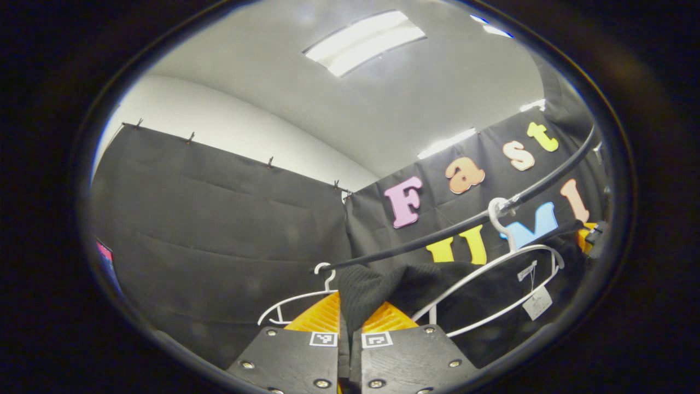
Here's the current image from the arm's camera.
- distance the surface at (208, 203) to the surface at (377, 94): 2325 mm
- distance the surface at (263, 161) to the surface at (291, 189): 327 mm
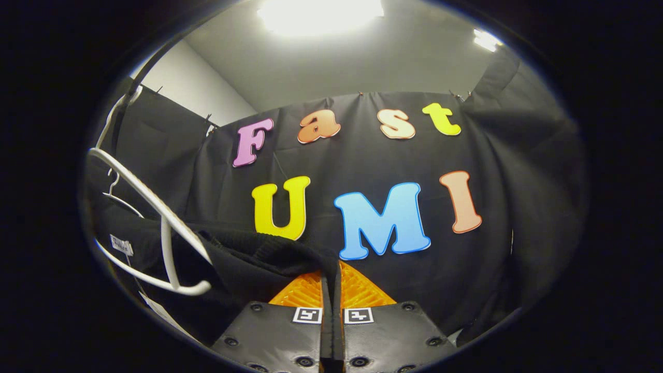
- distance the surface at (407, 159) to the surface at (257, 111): 2703 mm
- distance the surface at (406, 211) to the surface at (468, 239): 321 mm
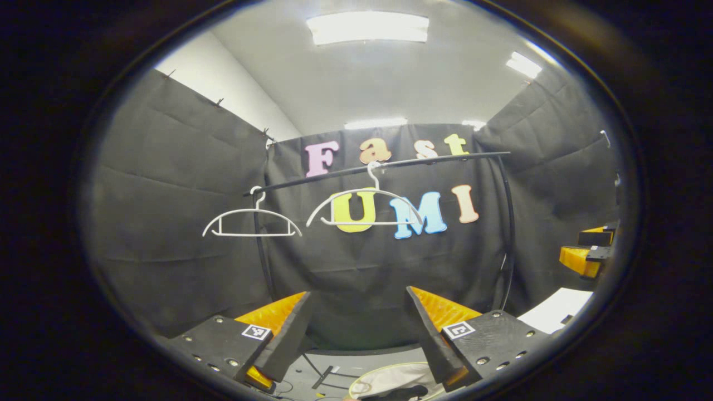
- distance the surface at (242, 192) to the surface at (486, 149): 1787 mm
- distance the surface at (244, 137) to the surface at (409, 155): 1289 mm
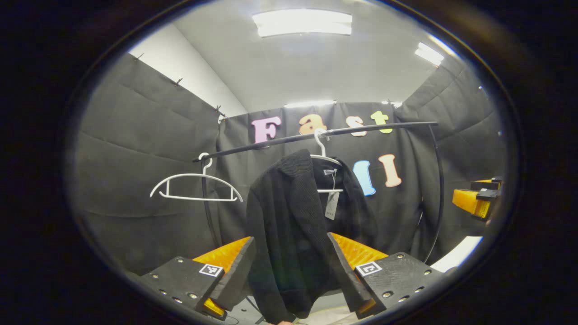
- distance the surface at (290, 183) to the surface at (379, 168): 898 mm
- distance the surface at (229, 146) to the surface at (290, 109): 718 mm
